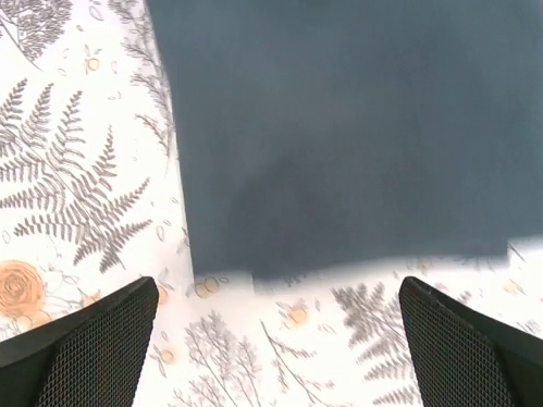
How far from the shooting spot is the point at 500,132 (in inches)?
10.40

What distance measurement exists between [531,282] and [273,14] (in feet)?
0.780

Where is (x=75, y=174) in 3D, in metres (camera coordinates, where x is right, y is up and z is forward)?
(-0.129, 0.019, 0.285)

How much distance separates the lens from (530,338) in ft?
0.288

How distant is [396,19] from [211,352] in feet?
0.794

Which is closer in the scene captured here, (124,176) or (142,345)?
(142,345)

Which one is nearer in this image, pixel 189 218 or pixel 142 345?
pixel 142 345

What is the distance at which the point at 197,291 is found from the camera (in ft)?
0.924

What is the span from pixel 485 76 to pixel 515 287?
136 mm

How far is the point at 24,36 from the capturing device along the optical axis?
0.286 m

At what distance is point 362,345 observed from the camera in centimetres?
27.6

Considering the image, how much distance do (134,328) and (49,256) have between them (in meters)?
0.194

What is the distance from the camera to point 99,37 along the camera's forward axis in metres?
0.284

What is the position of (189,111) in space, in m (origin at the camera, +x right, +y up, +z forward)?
(-0.052, 0.058, 0.279)

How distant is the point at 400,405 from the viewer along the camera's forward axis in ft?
0.904

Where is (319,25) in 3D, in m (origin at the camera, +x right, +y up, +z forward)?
(0.030, 0.109, 0.269)

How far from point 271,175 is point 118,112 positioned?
0.357 ft

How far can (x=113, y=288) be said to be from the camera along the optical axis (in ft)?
0.934

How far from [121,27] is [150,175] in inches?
3.80

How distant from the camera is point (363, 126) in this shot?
264mm

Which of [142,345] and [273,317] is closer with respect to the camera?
[142,345]

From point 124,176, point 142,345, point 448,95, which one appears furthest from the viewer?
point 124,176

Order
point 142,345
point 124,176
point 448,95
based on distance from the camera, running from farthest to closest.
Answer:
point 124,176
point 448,95
point 142,345
